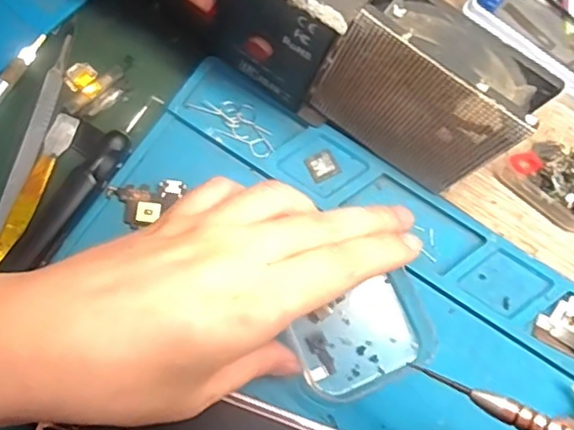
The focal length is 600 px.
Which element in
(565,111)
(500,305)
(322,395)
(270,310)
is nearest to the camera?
(270,310)

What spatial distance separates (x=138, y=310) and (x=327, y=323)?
4.68 inches

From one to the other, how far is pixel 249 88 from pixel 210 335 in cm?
15.4

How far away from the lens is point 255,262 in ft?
0.741

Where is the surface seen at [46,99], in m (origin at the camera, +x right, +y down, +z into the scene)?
(-0.125, -0.060, 0.298)

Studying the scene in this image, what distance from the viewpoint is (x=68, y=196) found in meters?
0.278

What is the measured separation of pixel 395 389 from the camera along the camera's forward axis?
29.0 centimetres

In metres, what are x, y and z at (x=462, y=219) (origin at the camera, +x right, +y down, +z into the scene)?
(0.085, 0.002, 0.318)

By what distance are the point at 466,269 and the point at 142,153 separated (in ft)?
0.557

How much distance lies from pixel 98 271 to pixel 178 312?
0.112ft

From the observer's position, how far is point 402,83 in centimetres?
26.1

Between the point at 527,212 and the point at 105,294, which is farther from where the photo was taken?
the point at 527,212

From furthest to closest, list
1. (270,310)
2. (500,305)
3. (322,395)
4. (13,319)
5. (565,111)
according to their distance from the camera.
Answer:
(565,111) → (500,305) → (322,395) → (270,310) → (13,319)

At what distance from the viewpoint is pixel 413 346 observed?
0.983 feet

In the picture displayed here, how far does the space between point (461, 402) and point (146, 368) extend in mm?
166

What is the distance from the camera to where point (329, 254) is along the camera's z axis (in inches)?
9.44

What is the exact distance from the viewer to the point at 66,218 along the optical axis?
27.4cm

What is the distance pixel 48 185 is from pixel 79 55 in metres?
0.076

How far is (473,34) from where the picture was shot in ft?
0.806

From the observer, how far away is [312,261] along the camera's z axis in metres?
0.234

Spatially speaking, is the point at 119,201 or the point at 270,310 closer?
the point at 270,310

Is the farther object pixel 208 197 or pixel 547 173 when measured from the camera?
pixel 547 173

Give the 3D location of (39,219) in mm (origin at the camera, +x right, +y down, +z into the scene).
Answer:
(-119, 2, 276)
